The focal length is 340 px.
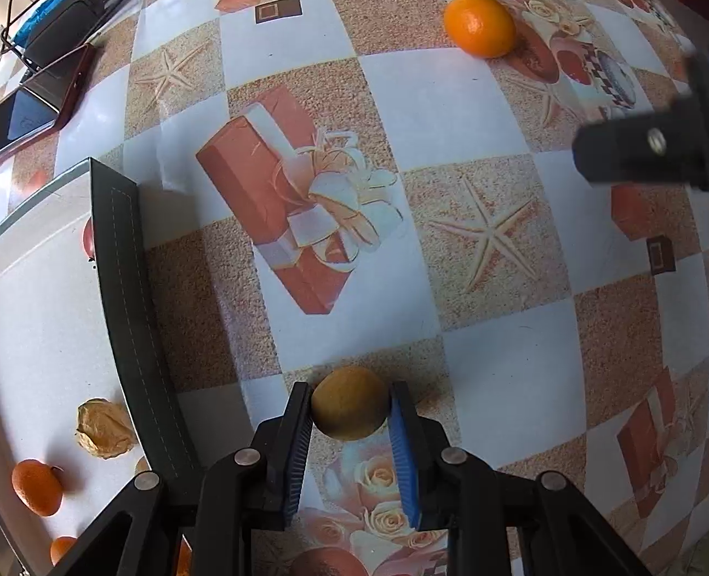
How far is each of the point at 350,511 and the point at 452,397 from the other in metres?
0.07

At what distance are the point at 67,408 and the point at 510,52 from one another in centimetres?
30.5

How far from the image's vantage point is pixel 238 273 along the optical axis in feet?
0.42

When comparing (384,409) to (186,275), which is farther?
(186,275)

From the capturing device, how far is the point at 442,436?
8.9 centimetres

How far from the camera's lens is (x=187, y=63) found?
0.446ft

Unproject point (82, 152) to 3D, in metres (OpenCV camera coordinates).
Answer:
(-0.157, -0.083, 0.137)

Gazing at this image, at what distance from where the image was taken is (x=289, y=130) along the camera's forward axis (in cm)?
13.2

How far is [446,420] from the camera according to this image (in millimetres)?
124

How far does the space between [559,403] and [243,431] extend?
138 millimetres

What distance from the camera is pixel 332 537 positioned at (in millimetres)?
122

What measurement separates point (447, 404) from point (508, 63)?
16.9 centimetres

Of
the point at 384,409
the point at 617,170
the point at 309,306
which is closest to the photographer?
the point at 617,170

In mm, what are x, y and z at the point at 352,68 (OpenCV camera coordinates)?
(-1, -103, 133)

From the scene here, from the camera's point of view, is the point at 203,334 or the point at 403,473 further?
the point at 203,334

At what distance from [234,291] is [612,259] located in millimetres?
172

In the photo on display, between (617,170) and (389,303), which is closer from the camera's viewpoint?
(617,170)

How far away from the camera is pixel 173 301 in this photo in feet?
0.43

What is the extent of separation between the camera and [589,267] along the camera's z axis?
0.415ft

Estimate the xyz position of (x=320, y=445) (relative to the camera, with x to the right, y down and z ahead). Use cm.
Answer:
(-1.4, 6.3, 12.5)

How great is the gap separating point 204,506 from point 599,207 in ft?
0.61

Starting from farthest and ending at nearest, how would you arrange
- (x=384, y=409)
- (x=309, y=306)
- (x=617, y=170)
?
(x=309, y=306)
(x=384, y=409)
(x=617, y=170)

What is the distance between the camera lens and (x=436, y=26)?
135 mm
